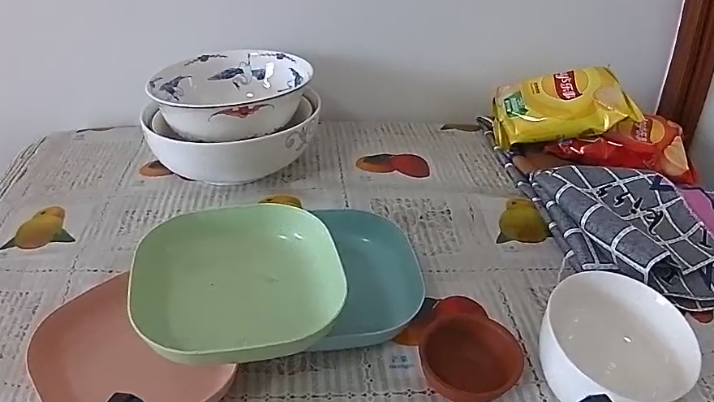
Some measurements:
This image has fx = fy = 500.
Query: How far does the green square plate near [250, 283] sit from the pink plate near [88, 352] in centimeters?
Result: 13.4 centimeters
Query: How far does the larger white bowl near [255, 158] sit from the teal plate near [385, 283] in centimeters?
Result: 17.6 centimeters
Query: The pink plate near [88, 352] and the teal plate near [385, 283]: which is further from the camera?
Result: the teal plate
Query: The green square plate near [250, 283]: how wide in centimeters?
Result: 14.6 centimeters
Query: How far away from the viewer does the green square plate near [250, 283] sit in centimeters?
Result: 35.2 centimeters
